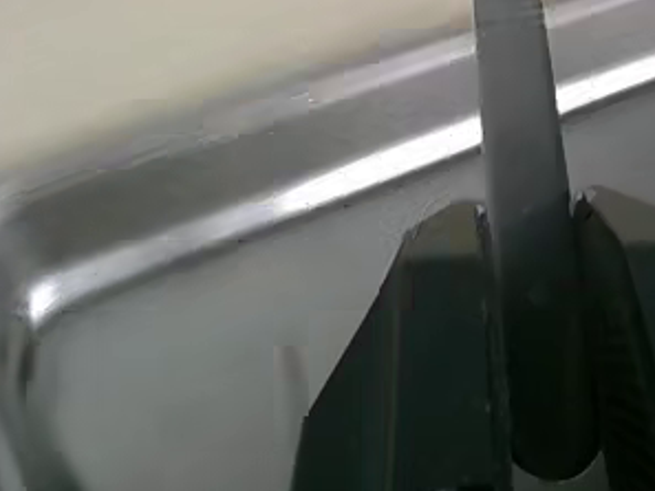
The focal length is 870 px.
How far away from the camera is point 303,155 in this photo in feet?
0.744

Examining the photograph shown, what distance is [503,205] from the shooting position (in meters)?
0.094

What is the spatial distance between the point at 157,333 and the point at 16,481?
44mm

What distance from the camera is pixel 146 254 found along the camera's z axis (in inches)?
8.40

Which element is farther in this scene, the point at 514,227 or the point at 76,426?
the point at 76,426

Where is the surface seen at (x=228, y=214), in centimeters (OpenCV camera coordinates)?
(-2.4, -0.8, 22.1)

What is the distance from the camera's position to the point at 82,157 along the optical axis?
0.224 metres

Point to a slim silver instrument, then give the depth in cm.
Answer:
(506,3), 10.7 cm

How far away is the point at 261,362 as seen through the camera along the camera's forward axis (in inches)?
8.34

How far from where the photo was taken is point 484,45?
10.5cm

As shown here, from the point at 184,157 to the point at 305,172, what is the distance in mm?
30

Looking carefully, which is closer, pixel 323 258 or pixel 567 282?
pixel 567 282

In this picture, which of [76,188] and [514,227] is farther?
[76,188]

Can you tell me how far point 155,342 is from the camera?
0.707 feet

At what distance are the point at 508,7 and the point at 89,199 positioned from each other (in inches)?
5.60

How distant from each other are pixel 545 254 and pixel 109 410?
13.9cm

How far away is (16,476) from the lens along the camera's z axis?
18.8 centimetres

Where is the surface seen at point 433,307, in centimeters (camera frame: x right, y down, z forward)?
(0.9, 0.5, 7.2)
